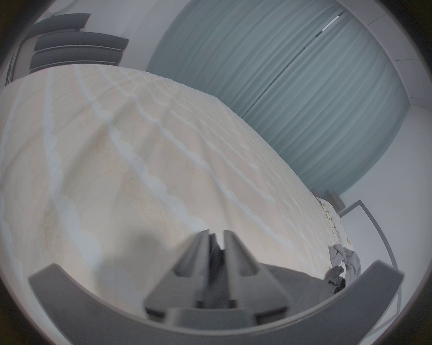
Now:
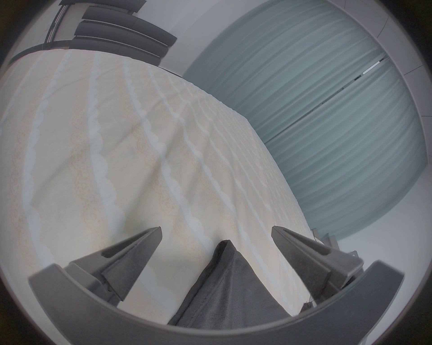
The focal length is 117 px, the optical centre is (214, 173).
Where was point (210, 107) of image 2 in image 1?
[171, 87]
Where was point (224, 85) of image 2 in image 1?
[188, 72]
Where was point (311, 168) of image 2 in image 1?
[294, 129]
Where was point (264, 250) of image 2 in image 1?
[261, 208]
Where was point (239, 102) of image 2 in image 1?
[207, 83]
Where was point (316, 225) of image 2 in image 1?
[314, 185]
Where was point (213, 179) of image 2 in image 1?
[176, 139]
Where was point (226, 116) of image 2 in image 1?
[191, 93]
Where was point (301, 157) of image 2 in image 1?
[282, 121]
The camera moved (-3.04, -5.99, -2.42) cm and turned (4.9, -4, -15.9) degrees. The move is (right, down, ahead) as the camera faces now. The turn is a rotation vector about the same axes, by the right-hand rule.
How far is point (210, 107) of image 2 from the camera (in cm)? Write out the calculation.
Match in image 1: (171, 87)
Lens distortion: too large to triangulate
Depth ≈ 41.5 cm
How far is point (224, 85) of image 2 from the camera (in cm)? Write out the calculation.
Match in image 1: (188, 72)
Lens distortion: too large to triangulate
Depth ≈ 127.1 cm
